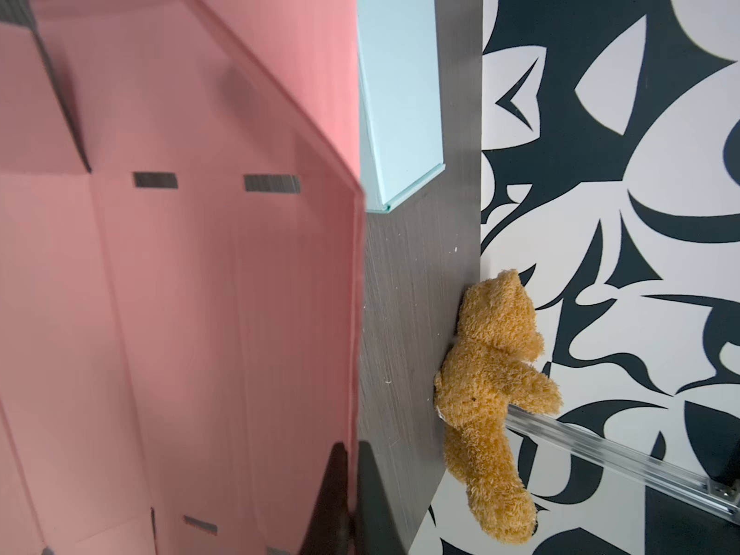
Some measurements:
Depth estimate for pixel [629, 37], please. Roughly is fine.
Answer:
approx. 39 centimeters
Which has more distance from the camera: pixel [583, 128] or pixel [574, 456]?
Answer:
pixel [574, 456]
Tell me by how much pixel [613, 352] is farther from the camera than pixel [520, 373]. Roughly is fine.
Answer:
approx. 17 centimeters
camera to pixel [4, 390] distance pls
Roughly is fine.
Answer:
approx. 10 centimeters
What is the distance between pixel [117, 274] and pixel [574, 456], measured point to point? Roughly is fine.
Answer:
approx. 81 centimeters
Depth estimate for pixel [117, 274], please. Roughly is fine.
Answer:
approx. 13 centimeters
